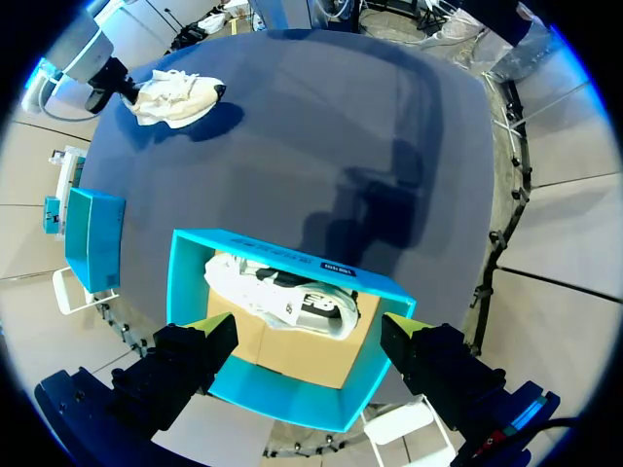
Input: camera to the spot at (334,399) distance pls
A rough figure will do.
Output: about 35 cm
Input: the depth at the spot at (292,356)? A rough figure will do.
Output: about 40 cm
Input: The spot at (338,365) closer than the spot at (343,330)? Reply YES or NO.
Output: NO
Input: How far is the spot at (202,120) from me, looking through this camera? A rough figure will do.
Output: about 41 cm
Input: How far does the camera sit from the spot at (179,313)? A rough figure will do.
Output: about 31 cm
